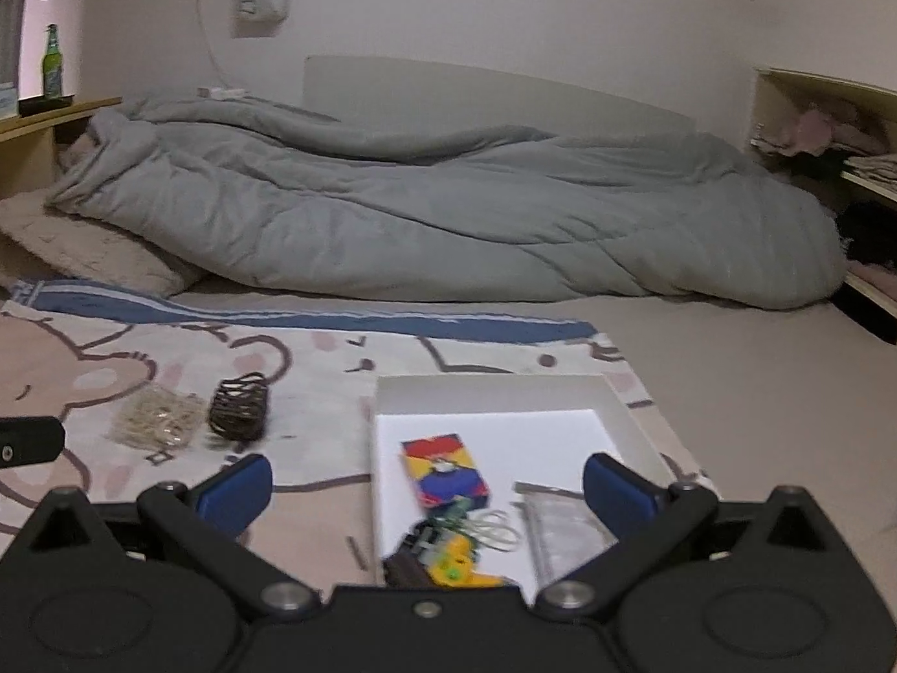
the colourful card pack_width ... 6.0 centimeters
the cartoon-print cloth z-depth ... 50.0 centimeters
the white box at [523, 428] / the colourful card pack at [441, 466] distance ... 12.9 centimeters
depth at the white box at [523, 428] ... 52.7 centimeters
